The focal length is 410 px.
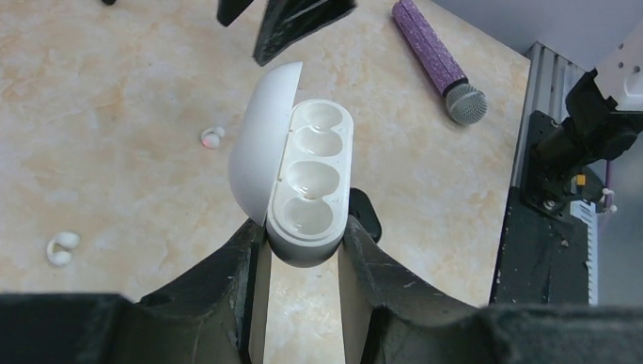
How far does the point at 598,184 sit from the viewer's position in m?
0.606

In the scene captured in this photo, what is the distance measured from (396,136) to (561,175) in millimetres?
237

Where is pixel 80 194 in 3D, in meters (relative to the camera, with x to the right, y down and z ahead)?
(-0.217, 0.011, 0.354)

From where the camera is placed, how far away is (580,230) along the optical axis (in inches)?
21.52

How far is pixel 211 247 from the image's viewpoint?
1.217 feet

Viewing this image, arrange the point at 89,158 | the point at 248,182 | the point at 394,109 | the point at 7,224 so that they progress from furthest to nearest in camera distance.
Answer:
the point at 394,109, the point at 89,158, the point at 7,224, the point at 248,182

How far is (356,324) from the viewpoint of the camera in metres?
0.085

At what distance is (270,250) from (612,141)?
0.505 metres

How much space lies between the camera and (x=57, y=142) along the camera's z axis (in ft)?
1.216

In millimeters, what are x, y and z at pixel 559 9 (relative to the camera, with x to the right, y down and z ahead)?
(426, -309, 735)

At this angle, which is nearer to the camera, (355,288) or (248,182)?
(355,288)

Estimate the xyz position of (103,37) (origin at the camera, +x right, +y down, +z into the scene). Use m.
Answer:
(-0.251, -0.167, 0.450)

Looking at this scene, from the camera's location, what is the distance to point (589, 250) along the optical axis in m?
0.533

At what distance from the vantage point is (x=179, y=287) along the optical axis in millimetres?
80

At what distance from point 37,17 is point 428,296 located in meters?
0.533

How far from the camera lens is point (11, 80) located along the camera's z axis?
385 mm

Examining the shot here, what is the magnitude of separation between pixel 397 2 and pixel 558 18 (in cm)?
32.2

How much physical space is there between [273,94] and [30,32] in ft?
1.449

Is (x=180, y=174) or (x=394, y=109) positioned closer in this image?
(x=180, y=174)

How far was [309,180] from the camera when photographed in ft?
0.422

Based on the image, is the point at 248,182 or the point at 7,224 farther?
the point at 7,224

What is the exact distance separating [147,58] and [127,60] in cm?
2.2

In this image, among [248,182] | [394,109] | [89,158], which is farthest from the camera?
[394,109]
